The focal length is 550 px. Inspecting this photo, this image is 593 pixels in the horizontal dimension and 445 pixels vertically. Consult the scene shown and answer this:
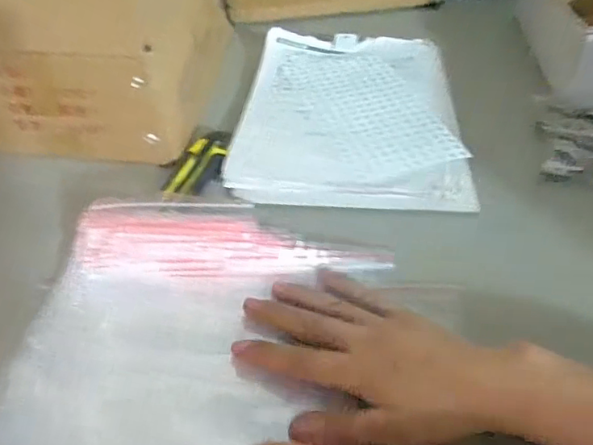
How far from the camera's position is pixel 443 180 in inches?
20.75

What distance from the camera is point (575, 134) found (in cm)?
59.1

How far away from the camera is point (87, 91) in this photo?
51.3 centimetres

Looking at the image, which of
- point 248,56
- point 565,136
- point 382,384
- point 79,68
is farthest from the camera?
point 248,56

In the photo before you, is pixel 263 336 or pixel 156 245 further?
pixel 156 245

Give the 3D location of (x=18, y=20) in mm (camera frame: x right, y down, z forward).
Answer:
(-245, -178, 479)

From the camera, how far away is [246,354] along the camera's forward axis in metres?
0.391

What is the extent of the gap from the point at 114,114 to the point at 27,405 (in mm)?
276

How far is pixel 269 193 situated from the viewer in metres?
0.524

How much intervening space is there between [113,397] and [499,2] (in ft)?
2.498

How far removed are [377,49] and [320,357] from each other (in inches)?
18.72

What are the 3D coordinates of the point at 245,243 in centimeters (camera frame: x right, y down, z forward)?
(-4.1, 1.7, 44.7)

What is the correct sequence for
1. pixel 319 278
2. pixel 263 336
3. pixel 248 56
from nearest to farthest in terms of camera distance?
pixel 263 336
pixel 319 278
pixel 248 56

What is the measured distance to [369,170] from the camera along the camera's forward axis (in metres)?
0.530

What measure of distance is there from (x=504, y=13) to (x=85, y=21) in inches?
24.25

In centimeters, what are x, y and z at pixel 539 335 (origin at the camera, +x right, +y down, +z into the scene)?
(16.6, 7.8, 38.2)

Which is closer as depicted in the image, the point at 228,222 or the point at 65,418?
the point at 65,418

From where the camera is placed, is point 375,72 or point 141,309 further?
point 375,72

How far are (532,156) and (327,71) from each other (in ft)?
0.865

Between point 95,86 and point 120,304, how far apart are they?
21.6 centimetres

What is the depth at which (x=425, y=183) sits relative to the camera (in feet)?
1.693

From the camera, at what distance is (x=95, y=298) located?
42.4cm

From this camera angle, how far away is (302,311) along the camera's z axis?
40.2cm
